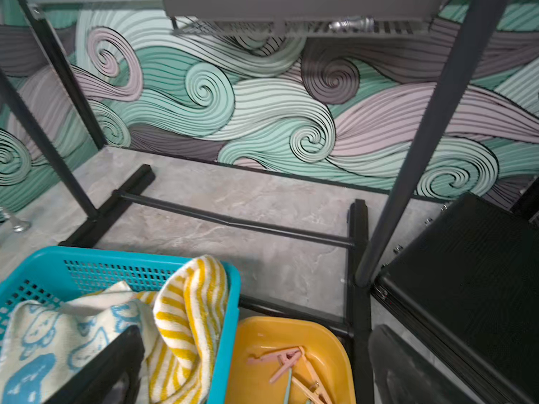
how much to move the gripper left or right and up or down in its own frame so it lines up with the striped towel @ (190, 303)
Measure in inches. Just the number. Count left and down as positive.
(3.2, 6.1)
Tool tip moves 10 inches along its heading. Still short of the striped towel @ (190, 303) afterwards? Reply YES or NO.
NO
